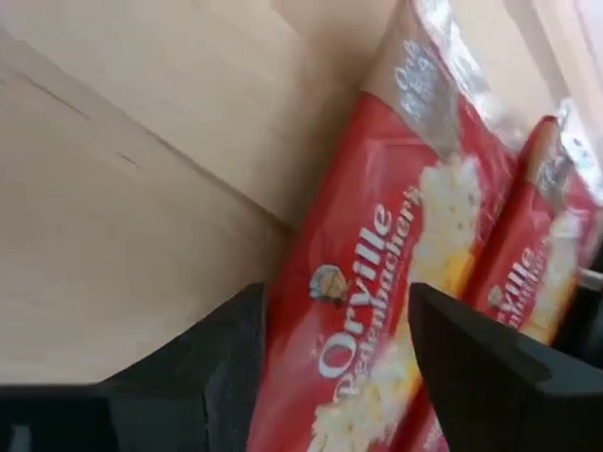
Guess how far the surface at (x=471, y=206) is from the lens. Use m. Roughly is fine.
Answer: Roughly 0.14 metres
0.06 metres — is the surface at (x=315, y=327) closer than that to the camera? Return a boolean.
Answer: False
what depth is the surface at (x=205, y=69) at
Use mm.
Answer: Roughly 99 millimetres
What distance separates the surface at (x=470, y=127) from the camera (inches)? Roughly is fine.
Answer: Roughly 5 inches
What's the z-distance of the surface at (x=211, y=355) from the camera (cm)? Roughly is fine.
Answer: Roughly 7 centimetres
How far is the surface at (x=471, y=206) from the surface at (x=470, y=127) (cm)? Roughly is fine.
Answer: Roughly 3 centimetres
